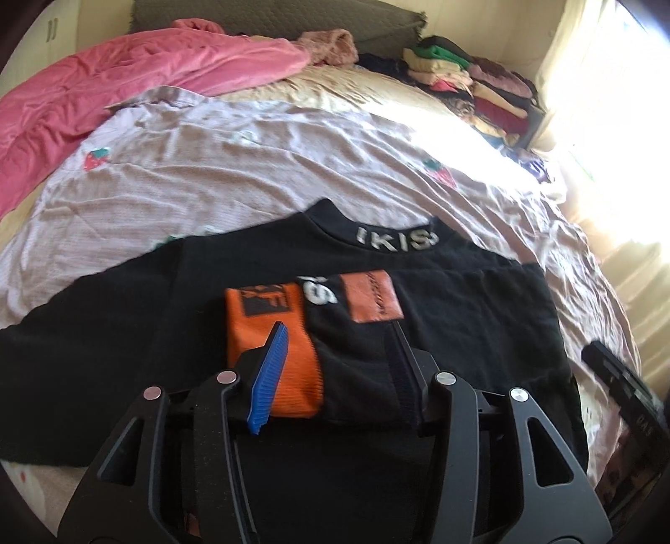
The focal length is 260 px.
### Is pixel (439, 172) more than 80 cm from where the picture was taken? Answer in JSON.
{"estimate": false}

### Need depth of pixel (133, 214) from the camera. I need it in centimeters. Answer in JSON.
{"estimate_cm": 20.0}

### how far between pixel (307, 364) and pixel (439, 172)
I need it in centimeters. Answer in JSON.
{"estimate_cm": 38.7}

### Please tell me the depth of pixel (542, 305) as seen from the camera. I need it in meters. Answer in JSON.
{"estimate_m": 0.232}

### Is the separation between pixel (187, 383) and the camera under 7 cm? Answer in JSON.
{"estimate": false}

